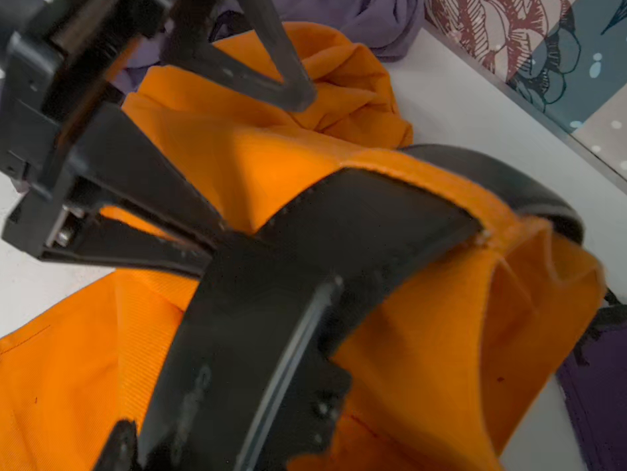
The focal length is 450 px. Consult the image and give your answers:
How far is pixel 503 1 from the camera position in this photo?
581 mm

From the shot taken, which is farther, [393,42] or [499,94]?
[499,94]

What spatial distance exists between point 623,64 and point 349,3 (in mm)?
276

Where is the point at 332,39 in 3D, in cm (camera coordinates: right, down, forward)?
(1.5, -16.3, 40.5)

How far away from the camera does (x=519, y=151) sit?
55.3cm

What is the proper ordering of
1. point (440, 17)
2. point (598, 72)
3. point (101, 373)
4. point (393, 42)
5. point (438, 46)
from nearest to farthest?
point (101, 373) → point (393, 42) → point (598, 72) → point (438, 46) → point (440, 17)

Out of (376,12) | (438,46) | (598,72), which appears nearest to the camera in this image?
(376,12)

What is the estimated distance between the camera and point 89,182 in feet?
0.382

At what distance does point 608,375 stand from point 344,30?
36.1 centimetres

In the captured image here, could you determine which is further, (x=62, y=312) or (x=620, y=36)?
(x=620, y=36)

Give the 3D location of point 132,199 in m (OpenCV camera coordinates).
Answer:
(-0.049, -0.009, 0.114)

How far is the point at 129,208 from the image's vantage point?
4.99 inches

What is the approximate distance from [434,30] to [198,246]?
60.3 centimetres

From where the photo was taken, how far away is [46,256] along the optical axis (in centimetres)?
14.0

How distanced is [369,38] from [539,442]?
36.4 centimetres

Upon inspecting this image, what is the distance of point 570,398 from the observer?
44.0cm

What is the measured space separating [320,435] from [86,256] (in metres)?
0.101

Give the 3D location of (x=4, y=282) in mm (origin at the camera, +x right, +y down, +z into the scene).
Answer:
(-275, 43, 351)

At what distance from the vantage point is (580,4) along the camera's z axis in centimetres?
53.6

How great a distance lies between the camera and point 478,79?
58.7 cm

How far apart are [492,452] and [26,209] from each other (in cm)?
13.1

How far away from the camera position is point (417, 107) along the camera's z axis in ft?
1.801
